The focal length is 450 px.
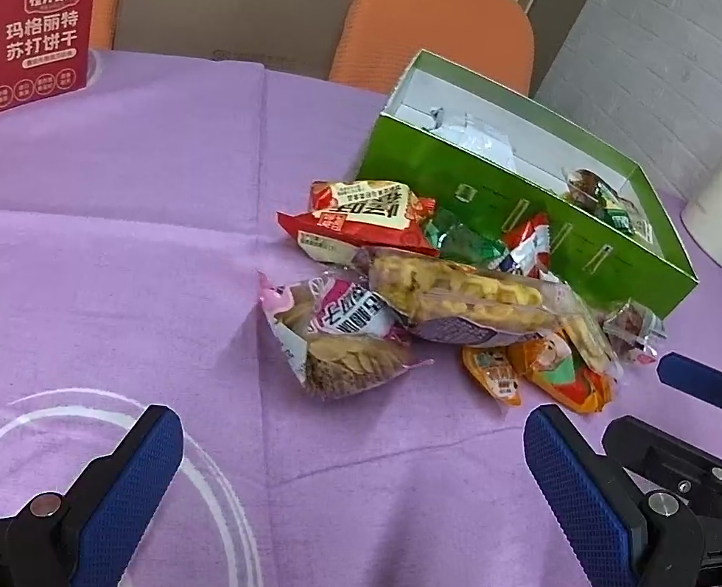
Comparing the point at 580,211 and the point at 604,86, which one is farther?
the point at 604,86

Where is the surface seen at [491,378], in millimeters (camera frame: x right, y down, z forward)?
(66, 44, 222)

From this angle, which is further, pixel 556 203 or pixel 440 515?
pixel 556 203

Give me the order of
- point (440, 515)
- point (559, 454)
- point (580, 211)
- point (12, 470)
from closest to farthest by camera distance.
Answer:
point (559, 454), point (12, 470), point (440, 515), point (580, 211)

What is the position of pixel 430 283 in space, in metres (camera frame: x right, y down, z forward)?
(0.029, -0.004, 0.186)

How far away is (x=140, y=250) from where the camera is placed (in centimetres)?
22.3

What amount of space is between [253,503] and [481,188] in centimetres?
22.9

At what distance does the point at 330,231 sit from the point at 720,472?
0.210 meters

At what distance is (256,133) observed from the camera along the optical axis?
13.05 inches

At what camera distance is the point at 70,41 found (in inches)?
10.46

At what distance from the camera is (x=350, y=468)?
186 millimetres

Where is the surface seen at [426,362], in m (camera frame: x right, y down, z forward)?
(0.034, 0.036, 0.233)

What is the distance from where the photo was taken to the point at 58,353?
17.0 cm

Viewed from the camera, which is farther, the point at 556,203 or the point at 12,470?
the point at 556,203

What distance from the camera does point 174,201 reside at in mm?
255

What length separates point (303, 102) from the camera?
0.390m

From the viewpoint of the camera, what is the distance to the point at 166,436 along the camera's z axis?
101 millimetres

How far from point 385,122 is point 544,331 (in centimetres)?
15.8

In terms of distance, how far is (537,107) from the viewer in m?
0.420

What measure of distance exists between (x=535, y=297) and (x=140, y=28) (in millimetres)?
761

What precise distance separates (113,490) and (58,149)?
0.903ft

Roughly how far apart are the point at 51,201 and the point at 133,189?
5.4 centimetres

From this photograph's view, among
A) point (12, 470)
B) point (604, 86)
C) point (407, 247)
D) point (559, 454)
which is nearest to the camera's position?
point (559, 454)
